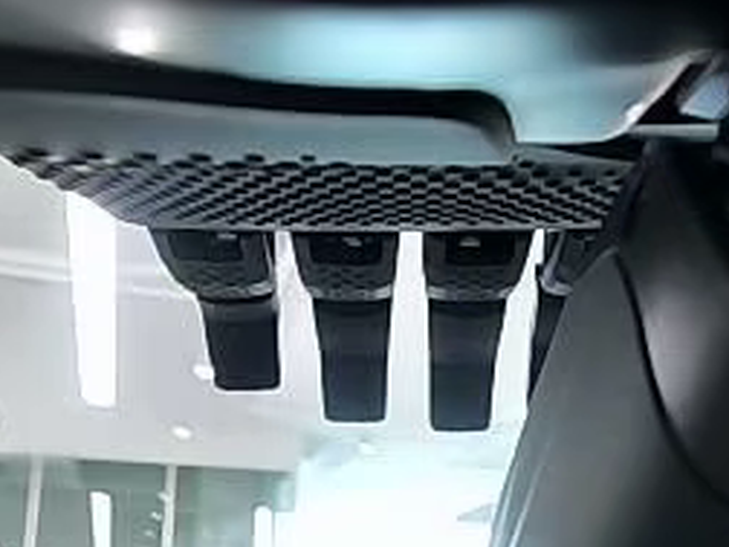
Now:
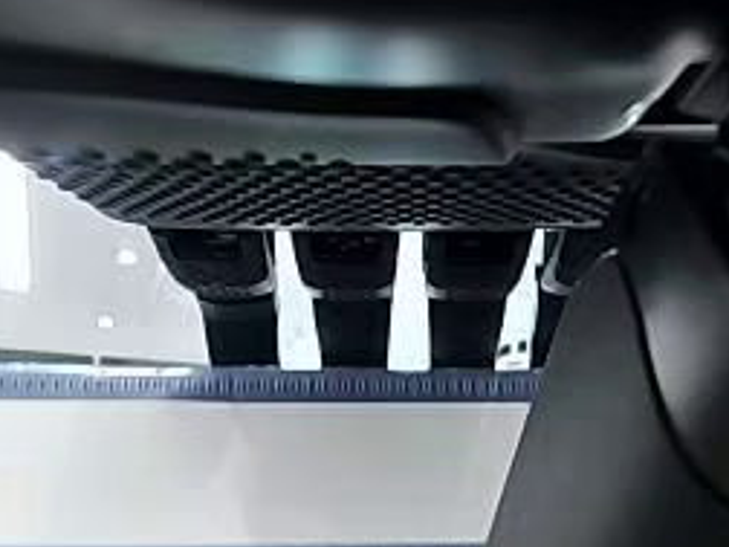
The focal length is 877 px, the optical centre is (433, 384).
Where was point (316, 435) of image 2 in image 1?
out of view
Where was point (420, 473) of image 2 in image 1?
out of view
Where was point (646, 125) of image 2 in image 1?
on the gripper
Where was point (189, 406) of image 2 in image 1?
out of view
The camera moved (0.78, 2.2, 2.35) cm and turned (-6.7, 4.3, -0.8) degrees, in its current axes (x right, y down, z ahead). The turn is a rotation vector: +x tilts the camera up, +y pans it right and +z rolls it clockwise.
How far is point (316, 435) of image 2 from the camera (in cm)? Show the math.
In image 1: out of view, so can't triangulate
Depth ≈ 13.5 cm
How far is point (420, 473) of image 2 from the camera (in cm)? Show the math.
In image 1: out of view, so can't triangulate
Depth ≈ 13.2 cm
